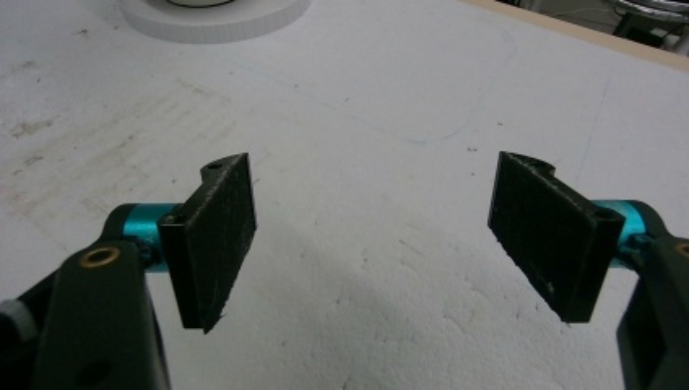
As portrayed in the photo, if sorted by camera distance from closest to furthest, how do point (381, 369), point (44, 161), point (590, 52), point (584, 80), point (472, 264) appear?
point (381, 369), point (472, 264), point (44, 161), point (584, 80), point (590, 52)

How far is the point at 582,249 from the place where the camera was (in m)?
0.076

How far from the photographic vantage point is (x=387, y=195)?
18.8cm

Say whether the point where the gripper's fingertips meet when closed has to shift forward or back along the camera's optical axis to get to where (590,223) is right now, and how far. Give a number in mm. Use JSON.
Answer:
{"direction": "back", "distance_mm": 39}

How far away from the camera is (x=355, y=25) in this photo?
0.985ft

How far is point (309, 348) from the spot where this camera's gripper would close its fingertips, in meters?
0.065

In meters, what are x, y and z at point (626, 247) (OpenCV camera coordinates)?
(0.064, 0.012, 0.079)

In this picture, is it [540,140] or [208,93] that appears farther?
[208,93]

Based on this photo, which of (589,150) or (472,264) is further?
(589,150)

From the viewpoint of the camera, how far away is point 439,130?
220mm

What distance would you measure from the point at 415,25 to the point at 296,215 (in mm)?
216

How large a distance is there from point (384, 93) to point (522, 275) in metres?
0.144

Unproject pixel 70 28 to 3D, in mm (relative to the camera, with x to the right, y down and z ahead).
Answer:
(-223, -135, 286)

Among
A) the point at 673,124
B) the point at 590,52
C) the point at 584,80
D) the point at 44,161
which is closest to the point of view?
the point at 44,161

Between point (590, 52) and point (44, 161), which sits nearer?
point (44, 161)

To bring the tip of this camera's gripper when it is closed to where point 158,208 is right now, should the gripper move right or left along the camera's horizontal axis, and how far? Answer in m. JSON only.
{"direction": "left", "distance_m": 0.054}

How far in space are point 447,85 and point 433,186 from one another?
96 millimetres

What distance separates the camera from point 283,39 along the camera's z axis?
0.927 ft

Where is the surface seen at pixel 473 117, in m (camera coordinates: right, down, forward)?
(0.084, -0.050, 0.229)

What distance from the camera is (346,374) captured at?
0.439ft

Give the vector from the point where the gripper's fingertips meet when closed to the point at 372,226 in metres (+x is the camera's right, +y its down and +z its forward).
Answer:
(0.006, 0.009, 0.063)

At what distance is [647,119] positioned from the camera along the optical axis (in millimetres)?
233

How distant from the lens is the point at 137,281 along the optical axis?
0.062m

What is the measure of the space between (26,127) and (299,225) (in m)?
0.183

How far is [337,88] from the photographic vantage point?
244mm

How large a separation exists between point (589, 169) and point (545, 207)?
15.0 centimetres

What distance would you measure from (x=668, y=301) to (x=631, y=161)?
19.0cm
